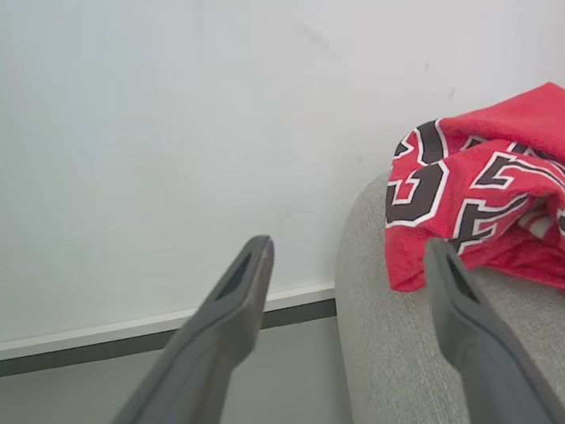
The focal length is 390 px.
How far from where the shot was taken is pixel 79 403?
1.937 feet

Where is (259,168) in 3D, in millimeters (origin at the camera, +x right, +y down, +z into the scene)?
(-29, -54, 493)

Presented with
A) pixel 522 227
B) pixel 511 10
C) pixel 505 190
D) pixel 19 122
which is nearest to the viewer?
pixel 505 190

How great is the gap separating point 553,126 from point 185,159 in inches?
15.76

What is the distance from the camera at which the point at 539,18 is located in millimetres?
394

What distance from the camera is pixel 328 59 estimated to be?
0.424 meters

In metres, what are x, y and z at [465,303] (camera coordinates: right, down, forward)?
(0.039, 0.020, 0.077)

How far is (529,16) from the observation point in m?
0.394

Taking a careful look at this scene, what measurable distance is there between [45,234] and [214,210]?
0.697 feet

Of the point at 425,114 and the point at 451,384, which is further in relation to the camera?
the point at 425,114

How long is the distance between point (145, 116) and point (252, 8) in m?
0.166

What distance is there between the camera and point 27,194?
504mm

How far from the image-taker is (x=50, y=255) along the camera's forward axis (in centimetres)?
55.3

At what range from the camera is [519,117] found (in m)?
0.192

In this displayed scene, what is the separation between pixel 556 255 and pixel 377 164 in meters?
0.337

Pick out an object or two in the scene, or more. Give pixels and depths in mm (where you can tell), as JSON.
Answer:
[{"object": "jersey", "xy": [544, 184], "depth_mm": 139}, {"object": "seat", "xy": [559, 384]}, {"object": "white wall", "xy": [87, 108], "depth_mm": 451}]

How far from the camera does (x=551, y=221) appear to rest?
0.164 metres

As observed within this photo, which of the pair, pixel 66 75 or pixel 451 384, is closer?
pixel 451 384
